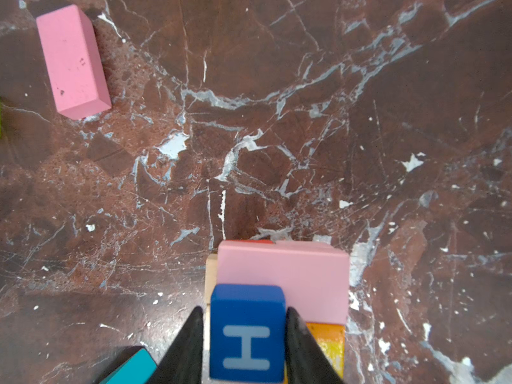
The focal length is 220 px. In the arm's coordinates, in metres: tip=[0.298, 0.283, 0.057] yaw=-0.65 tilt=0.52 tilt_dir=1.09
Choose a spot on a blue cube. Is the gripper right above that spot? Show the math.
Blue cube: pixel (247, 332)
Spot straight below the gripper: (239, 316)
Gap right in the picture ≈ 0.004 m
Gap up in the picture ≈ 0.000 m
Picture right, in the arm's axes = (cos(yaw), sin(yaw)) = (cos(-0.65), sin(-0.65)) = (0.796, -0.605)
Picture up, in the arm's axes = (-sin(yaw), cos(yaw)) = (0.605, 0.796)
Move = gap right × picture right + gap up × picture up = 0.004 × (0.796, -0.605) + 0.000 × (0.605, 0.796) = (0.003, -0.002) m
Target = tip + move = (0.298, 0.283) + (0.003, -0.002) = (0.301, 0.281) m
Distance to move = √(0.003² + (-0.002)²) = 0.004 m
Lined up (within 0.02 m)? 0.004 < 0.02, so yes
